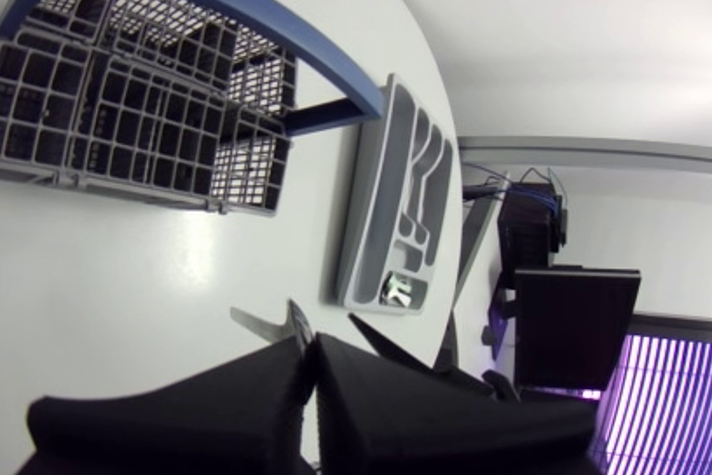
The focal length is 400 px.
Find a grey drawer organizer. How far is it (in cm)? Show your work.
Location: (403, 163)
Opposite edges: (380, 311), (415, 97)
Apparent size = sqrt((415 - 380)**2 + (311 - 97)**2) = 217 px
Actual size ~ 35.9 cm
Distance from the camera = focal length * actual size / apparent size = 400 * 35.9 / 217 = 66.2 cm
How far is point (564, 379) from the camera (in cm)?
135.8
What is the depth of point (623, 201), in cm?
167.6
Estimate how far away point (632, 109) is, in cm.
84.6
